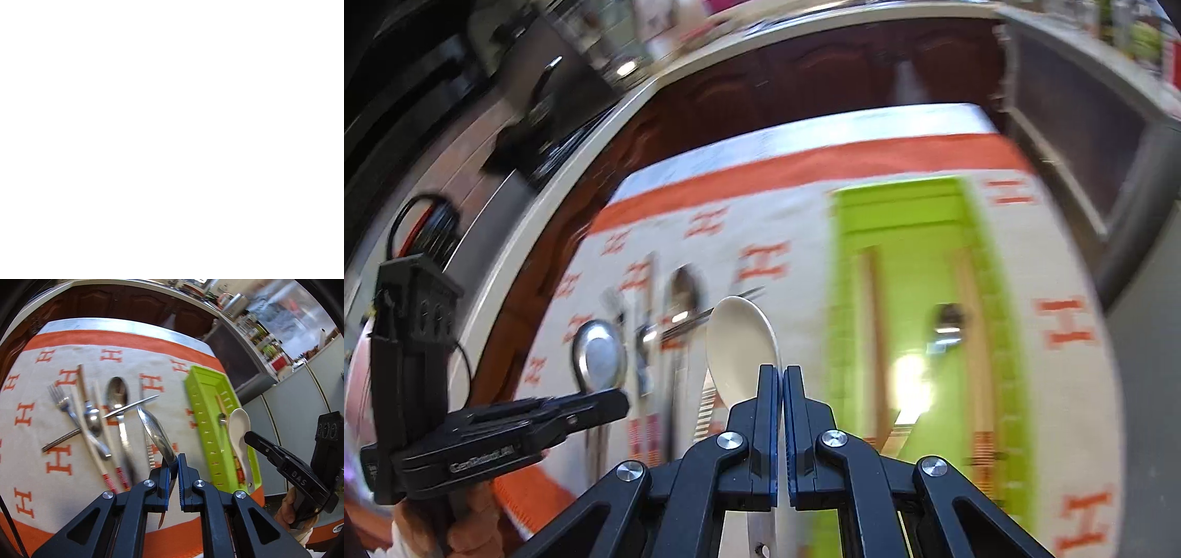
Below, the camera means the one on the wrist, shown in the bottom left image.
> Check which of the twisted metal rod seen at (60, 440) and the large steel spoon seen at (156, 432) is farther from the camera. Use a full sentence.
Of the twisted metal rod seen at (60, 440) and the large steel spoon seen at (156, 432), the camera is farther from the twisted metal rod.
> how much further is the fork seen at (62, 403) than pixel (168, 492) from the cam
Use inches. Use a full sentence.
The extra depth of the fork seen at (62, 403) over pixel (168, 492) is 3.4in.
> What's the depth of pixel (138, 472) in this frame? Use inches. Tell me briefly.
The depth of pixel (138, 472) is 7.3in.
> Check if pixel (198, 447) is closer to camera than pixel (128, 330). True or false?
true
> What's the range from the camera to pixel (114, 381)? Use inches. Tell me briefly.
Pixel (114, 381) has a depth from the camera of 7.8in.
